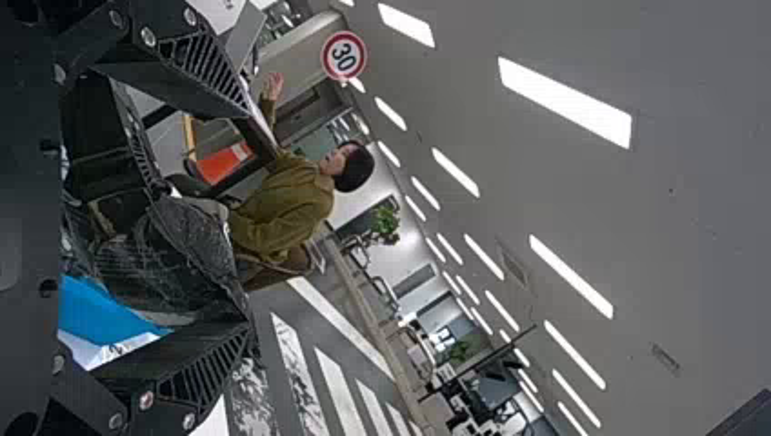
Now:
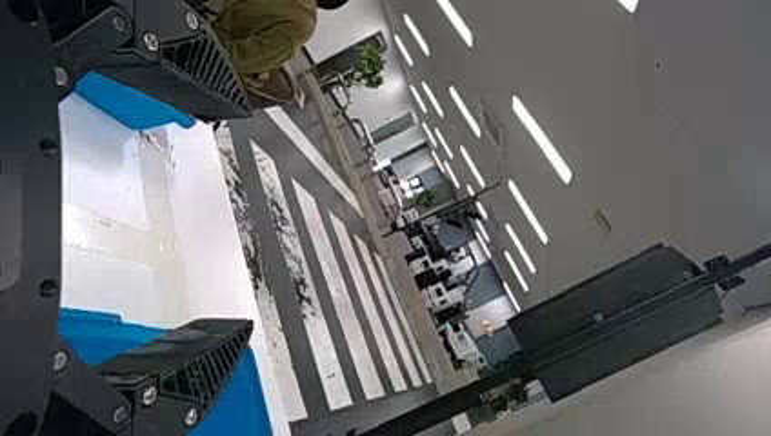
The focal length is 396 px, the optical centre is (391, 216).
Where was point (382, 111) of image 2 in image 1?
[402, 266]
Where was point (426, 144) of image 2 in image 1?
[449, 293]
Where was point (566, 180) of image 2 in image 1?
[608, 315]
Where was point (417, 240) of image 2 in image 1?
[456, 400]
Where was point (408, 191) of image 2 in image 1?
[438, 344]
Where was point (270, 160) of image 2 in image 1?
[291, 331]
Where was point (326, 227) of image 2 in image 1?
[355, 400]
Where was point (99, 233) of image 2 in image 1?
out of view
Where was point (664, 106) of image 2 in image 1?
[692, 227]
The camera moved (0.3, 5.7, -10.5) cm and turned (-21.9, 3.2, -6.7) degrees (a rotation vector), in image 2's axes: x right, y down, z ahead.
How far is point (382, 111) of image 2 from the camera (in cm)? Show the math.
Same point in image 1: (402, 266)
Lens distortion: small
With the camera's turn undone = (402, 266) rotated by (21.9, -3.2, 6.7) degrees = (383, 112)
Shift in x = 383 - 382 = 1 px, too small to triangulate
Depth ≈ 670.7 cm
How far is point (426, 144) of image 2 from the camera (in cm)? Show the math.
Same point in image 1: (449, 293)
Lens distortion: small
With the camera's turn undone = (449, 293) rotated by (21.9, -3.2, 6.7) degrees = (426, 145)
Shift in y = 145 - 144 = 1 px, too small to triangulate
Depth ≈ 682.1 cm
